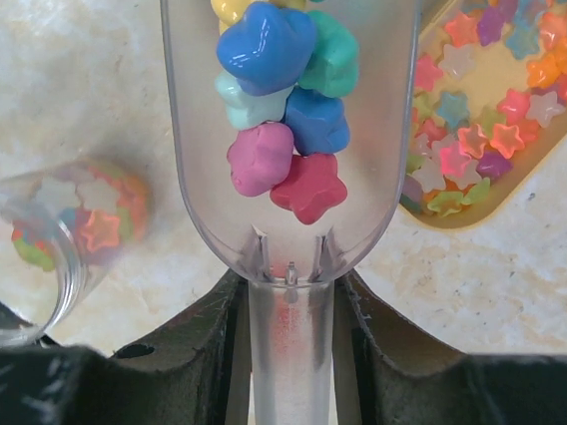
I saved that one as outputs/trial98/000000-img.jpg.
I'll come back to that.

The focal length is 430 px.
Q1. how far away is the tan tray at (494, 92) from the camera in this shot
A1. 261 mm

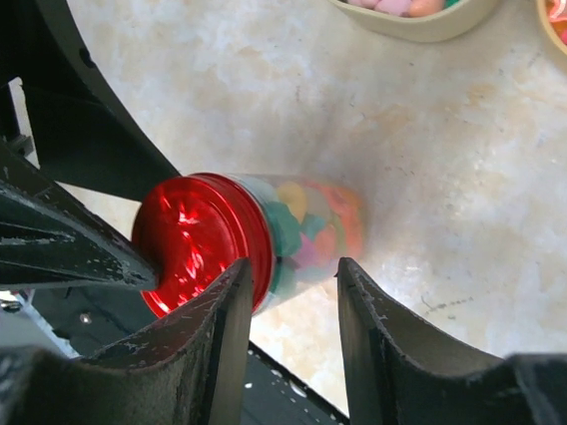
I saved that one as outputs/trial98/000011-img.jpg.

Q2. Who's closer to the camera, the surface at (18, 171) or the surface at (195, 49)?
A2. the surface at (18, 171)

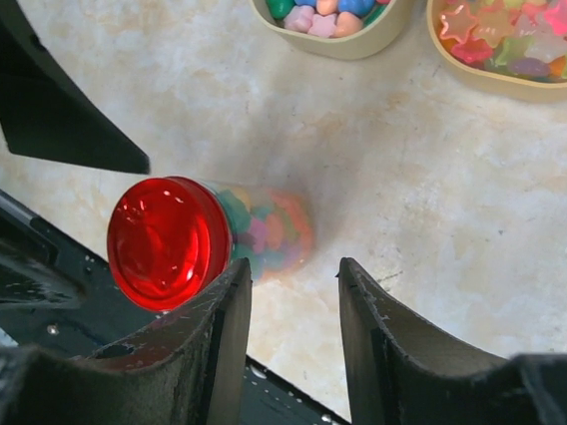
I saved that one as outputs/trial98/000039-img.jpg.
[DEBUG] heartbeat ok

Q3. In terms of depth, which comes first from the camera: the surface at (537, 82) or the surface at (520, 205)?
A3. the surface at (537, 82)

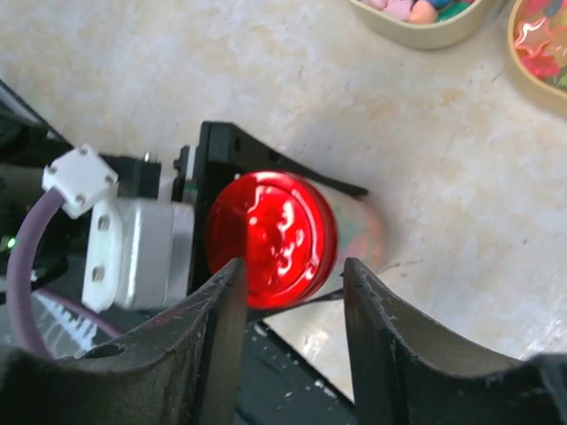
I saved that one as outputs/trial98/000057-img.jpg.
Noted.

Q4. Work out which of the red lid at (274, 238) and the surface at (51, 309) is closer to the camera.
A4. the red lid at (274, 238)

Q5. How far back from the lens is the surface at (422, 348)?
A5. 74 mm

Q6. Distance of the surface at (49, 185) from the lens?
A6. 156 mm

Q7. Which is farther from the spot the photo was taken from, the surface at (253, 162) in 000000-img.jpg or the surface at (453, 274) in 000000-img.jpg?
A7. the surface at (453, 274) in 000000-img.jpg

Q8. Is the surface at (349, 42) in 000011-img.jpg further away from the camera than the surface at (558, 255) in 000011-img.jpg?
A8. yes

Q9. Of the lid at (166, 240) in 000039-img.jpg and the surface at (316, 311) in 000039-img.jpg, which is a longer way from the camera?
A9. the surface at (316, 311) in 000039-img.jpg

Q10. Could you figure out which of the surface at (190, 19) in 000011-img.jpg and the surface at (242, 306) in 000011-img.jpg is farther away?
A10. the surface at (190, 19) in 000011-img.jpg

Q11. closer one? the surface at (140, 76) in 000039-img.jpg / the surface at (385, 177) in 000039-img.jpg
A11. the surface at (385, 177) in 000039-img.jpg

